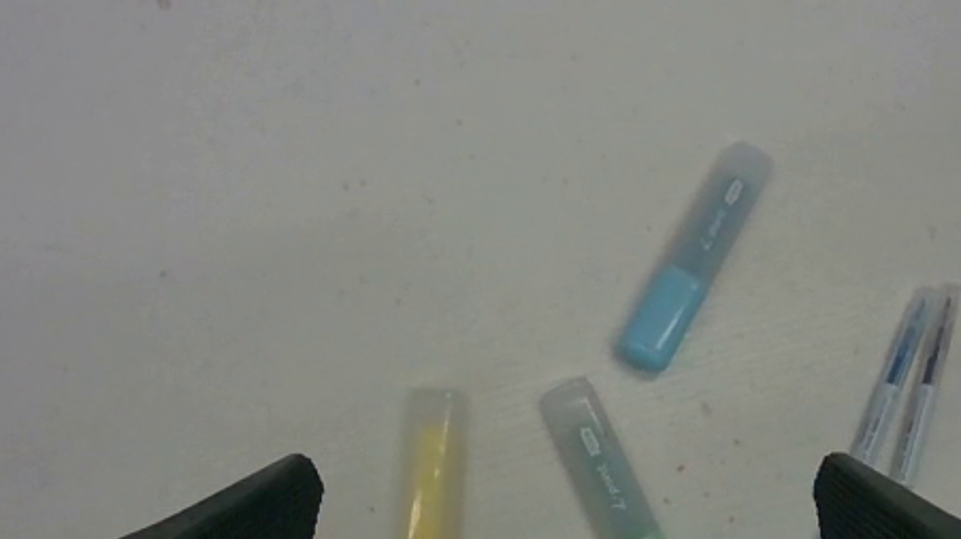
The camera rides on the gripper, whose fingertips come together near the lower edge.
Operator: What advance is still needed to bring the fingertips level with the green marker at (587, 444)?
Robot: 13.7 centimetres
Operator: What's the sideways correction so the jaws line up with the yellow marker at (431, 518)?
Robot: left by 6.3 centimetres
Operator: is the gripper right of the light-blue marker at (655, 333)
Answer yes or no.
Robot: no
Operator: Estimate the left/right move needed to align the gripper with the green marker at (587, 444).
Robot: right by 0.2 centimetres
